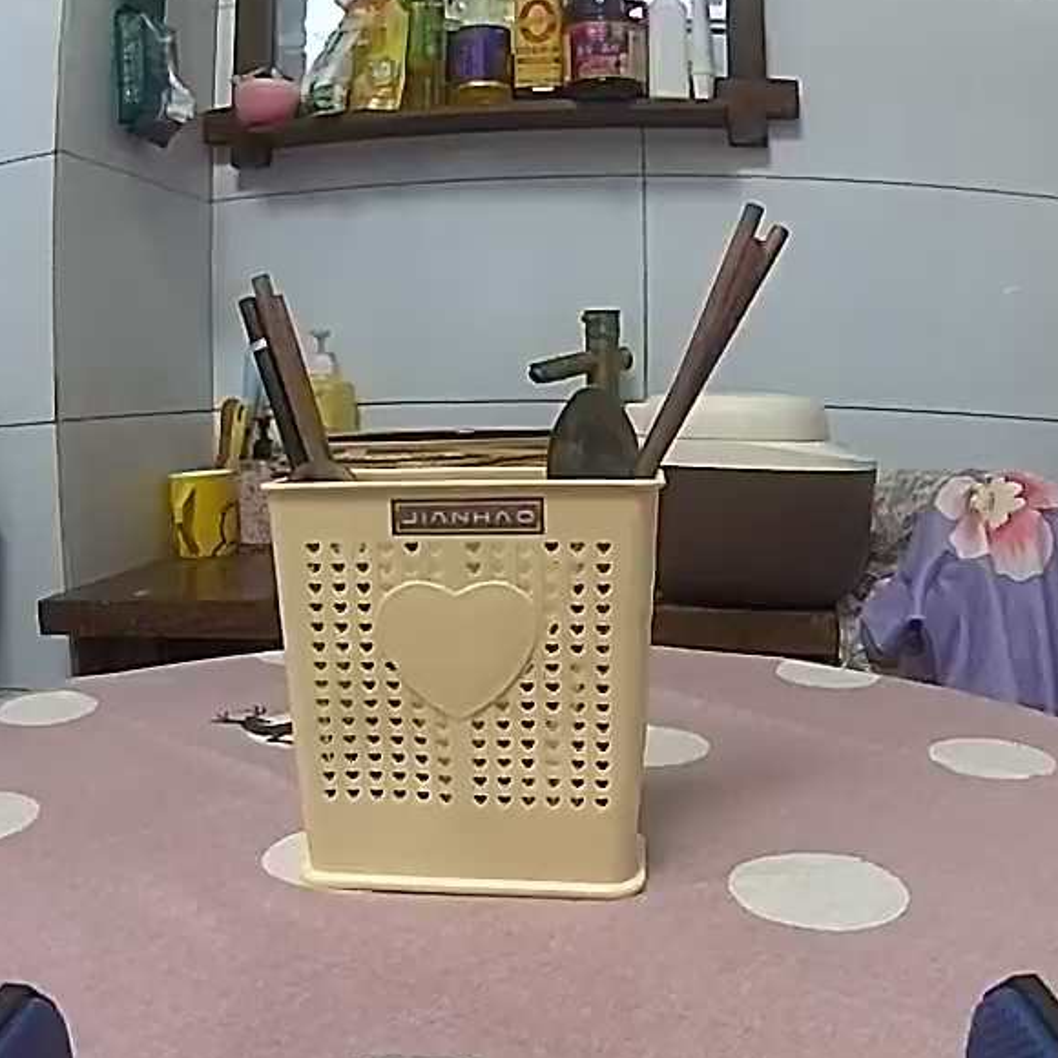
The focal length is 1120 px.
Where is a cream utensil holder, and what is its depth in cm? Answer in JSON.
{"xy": [462, 615], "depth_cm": 39.0}
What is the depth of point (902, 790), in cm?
51.6
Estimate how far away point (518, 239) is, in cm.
137.3
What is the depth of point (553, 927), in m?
0.39
